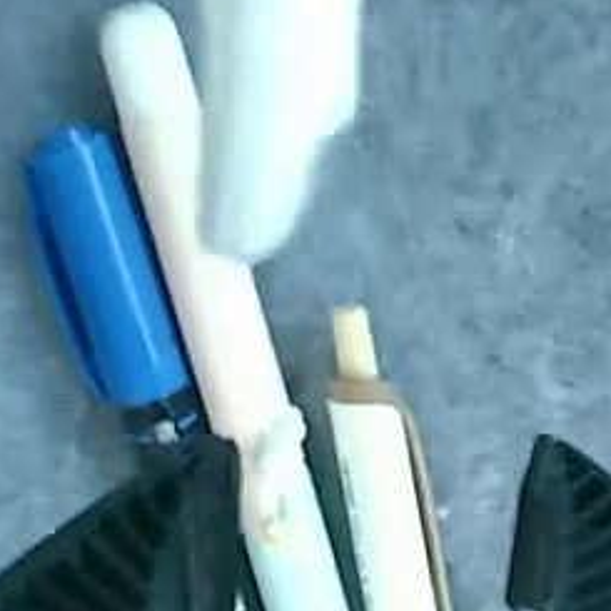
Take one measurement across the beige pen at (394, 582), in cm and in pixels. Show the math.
Physical size ~ 1.1 cm
Endpoints: (363, 588), (434, 575)
Size in the image = sqrt((434 - 363)**2 + (588 - 575)**2) = 72 px
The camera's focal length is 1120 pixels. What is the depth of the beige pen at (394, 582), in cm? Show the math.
Depth = focal length * physical size / size in the image = 1120 * 1.1 / 72 = 17.1 cm
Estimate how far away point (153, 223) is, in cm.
16.0
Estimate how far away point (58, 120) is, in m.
0.164
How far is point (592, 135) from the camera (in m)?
0.174
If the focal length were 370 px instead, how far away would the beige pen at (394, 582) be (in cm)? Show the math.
Depth = focal length * physical size / size in the image = 370 * 1.1 / 72 = 5.7 cm
